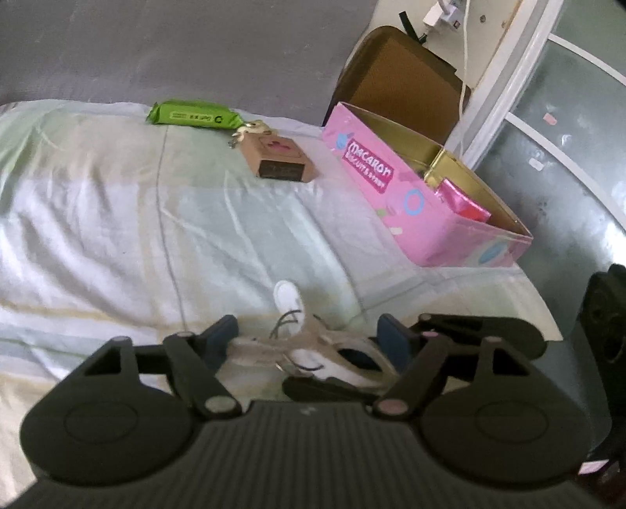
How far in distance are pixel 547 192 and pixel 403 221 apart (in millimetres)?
462

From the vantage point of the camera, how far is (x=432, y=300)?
0.815ft

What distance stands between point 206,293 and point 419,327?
13.0 centimetres

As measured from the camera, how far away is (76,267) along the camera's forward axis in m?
0.134

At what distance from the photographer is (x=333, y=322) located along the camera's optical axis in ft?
0.609

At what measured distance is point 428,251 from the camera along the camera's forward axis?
27.5 centimetres

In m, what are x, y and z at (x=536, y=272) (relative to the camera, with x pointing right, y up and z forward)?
(0.509, -0.045, 0.495)

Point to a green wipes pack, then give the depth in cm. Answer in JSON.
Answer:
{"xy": [194, 114], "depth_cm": 29.7}

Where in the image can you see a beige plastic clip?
(313, 345)

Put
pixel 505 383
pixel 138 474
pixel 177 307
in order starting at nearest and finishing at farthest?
pixel 138 474 < pixel 505 383 < pixel 177 307

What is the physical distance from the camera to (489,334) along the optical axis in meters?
0.143

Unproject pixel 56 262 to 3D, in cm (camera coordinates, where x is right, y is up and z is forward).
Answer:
(-15.2, -0.6, 12.8)

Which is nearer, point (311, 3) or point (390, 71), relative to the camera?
point (311, 3)

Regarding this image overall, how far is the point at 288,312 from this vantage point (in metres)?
0.171

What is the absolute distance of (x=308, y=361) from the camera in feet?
0.443

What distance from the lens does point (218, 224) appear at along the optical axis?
21.3 cm

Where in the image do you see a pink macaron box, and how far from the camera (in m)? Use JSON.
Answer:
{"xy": [423, 195], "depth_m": 0.278}

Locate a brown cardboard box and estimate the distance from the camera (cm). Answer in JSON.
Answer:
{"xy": [280, 160], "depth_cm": 28.9}

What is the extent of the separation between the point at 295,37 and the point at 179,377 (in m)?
0.485

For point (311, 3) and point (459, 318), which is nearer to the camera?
point (459, 318)

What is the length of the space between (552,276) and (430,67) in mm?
509
